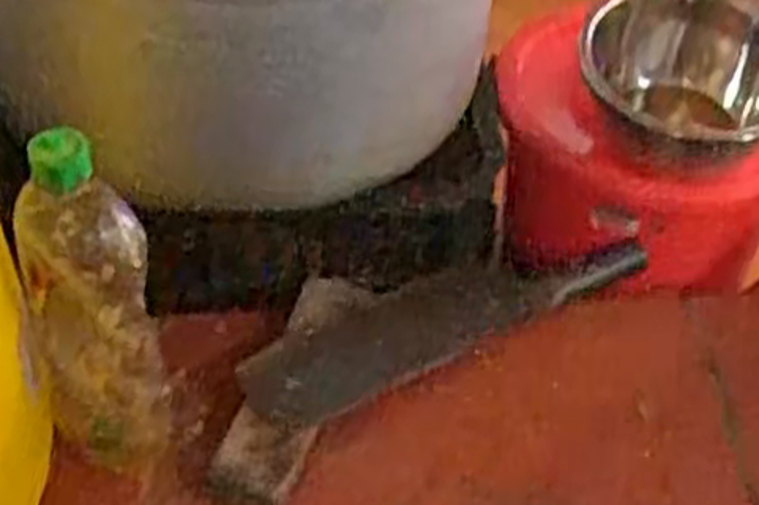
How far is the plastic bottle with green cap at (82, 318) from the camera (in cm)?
71.1
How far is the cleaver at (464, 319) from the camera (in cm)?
93.8
